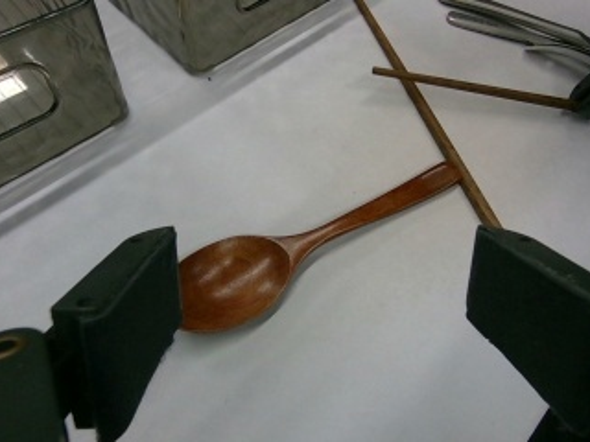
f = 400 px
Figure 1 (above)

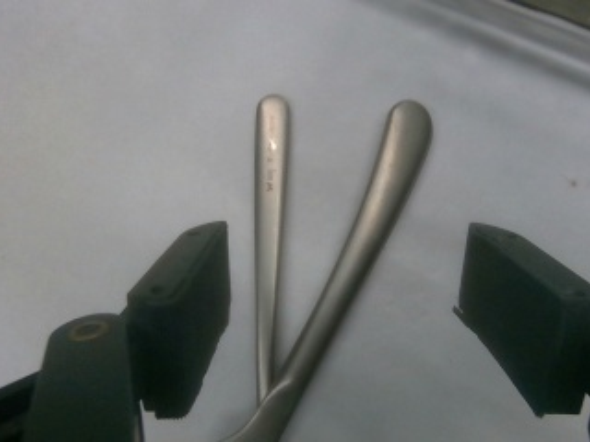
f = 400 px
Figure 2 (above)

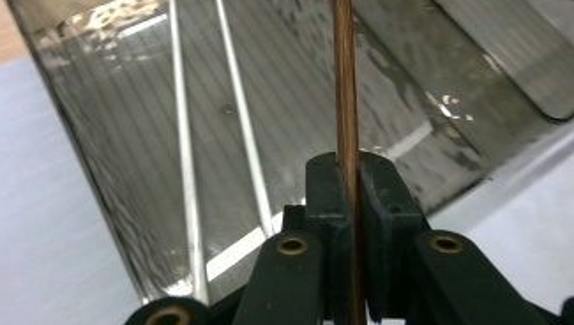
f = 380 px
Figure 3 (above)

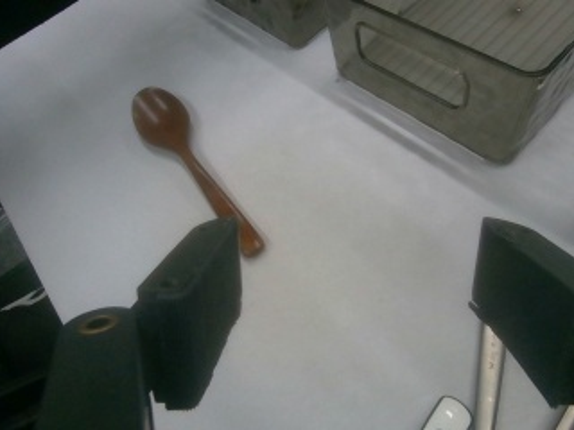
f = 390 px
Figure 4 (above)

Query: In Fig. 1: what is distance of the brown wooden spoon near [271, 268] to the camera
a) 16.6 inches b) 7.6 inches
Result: b
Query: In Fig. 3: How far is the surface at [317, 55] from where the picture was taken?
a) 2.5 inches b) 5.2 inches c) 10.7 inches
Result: c
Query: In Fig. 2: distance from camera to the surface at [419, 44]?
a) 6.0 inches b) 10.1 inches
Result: a
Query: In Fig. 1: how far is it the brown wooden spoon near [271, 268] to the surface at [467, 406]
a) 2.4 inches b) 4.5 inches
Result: b
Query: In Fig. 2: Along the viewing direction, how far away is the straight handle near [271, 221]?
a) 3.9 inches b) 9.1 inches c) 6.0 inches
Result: c
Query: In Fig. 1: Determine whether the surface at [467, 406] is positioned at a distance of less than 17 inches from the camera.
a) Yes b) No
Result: a
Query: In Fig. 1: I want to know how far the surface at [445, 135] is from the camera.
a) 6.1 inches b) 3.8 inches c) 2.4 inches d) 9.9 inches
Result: d
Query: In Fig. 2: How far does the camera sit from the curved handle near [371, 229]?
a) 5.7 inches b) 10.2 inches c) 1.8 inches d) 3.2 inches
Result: a
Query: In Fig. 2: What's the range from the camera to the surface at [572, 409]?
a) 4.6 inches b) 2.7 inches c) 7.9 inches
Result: b
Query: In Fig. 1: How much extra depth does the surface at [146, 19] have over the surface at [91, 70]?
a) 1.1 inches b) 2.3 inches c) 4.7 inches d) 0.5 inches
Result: b
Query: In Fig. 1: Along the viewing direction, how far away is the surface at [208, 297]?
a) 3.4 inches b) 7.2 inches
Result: b
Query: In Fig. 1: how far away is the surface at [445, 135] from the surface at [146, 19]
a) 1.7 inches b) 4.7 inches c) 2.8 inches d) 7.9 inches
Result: d
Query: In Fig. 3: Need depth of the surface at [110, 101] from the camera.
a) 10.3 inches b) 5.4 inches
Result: a
